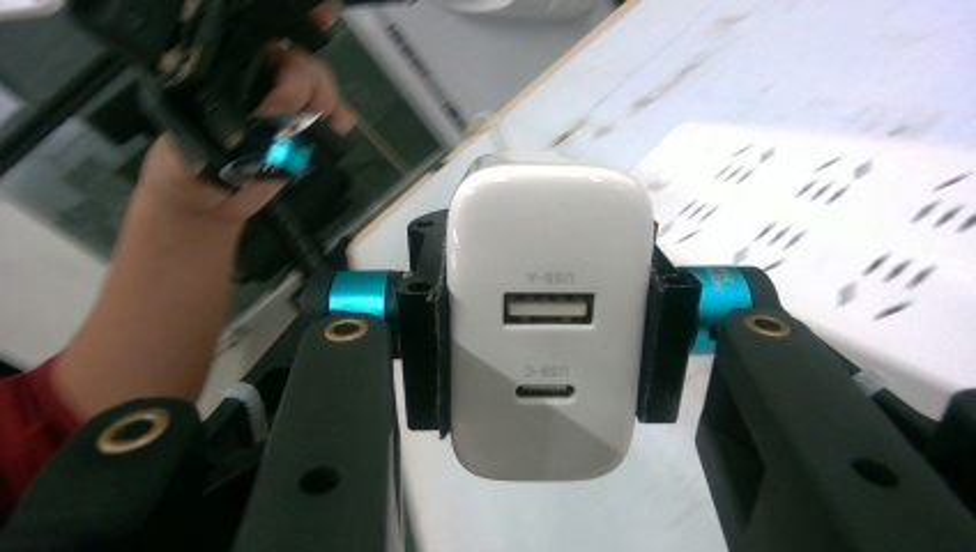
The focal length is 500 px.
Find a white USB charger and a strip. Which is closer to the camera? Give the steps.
White USB charger: pixel (546, 323), depth ≈ 8.9 cm
Strip: pixel (832, 194), depth ≈ 19.2 cm
Depths: 8.9 < 19.2
Closer: white USB charger
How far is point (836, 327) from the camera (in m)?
0.16
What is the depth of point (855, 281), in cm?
16.5
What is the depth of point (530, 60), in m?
2.10
